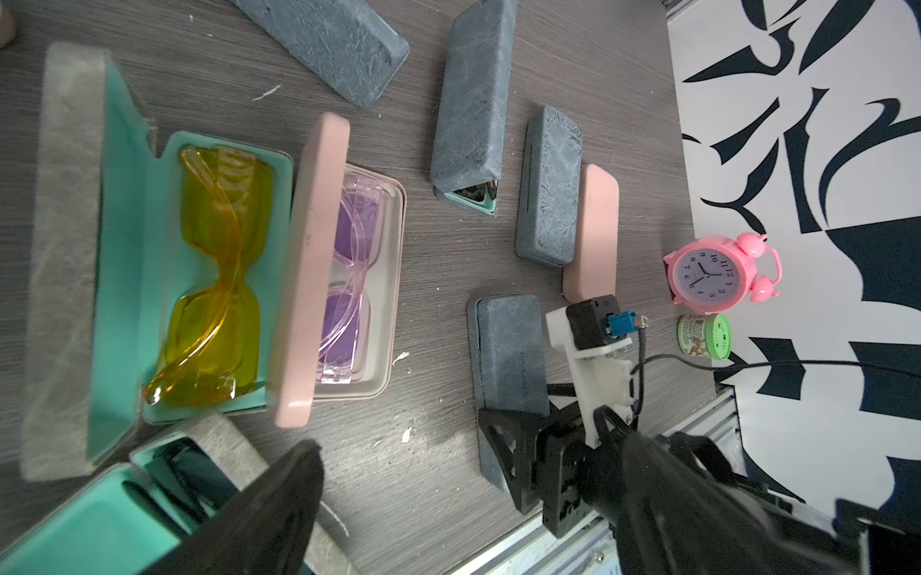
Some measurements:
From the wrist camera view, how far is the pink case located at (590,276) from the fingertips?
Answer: Around 12.6 inches.
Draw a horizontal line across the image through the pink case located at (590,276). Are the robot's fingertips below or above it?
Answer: Below.
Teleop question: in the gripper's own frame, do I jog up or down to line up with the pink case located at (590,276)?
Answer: Down.
